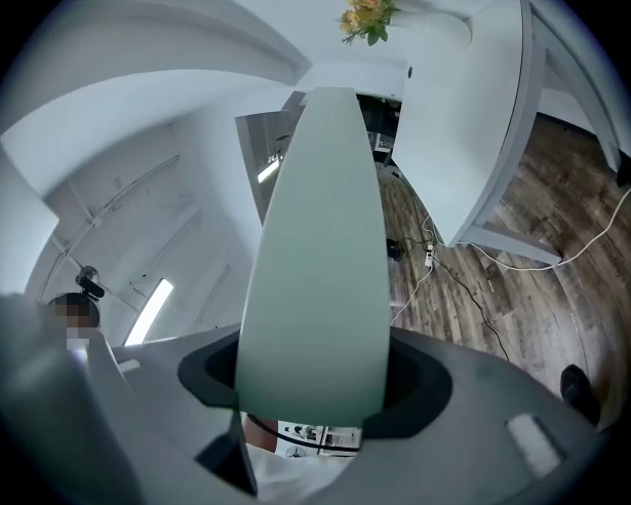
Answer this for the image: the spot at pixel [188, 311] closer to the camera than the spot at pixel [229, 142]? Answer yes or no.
no
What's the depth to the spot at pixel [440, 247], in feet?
approx. 4.3 feet
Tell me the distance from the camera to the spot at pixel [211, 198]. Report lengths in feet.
approx. 6.2 feet
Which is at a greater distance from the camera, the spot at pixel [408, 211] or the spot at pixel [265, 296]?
the spot at pixel [408, 211]
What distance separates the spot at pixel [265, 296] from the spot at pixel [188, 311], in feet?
approx. 10.8 feet
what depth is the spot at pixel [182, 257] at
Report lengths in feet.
approx. 6.7 feet
